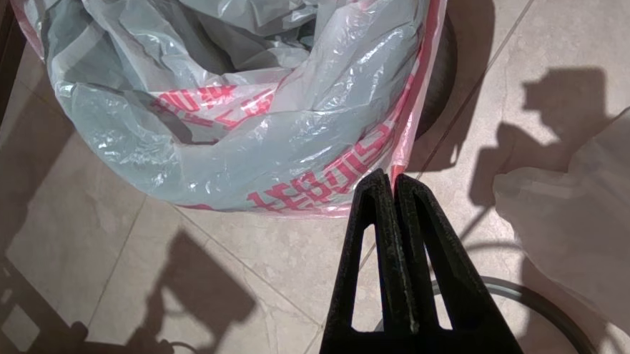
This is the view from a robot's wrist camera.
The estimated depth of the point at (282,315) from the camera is 576 millimetres.
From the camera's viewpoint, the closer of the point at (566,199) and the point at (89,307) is the point at (566,199).
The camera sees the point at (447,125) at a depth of 473 millimetres.
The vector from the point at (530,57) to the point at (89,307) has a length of 691 millimetres.
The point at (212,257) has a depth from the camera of 618 millimetres.
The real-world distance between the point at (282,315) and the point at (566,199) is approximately 357 millimetres.
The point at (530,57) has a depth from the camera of 435 millimetres.
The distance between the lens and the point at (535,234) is 395 millimetres.
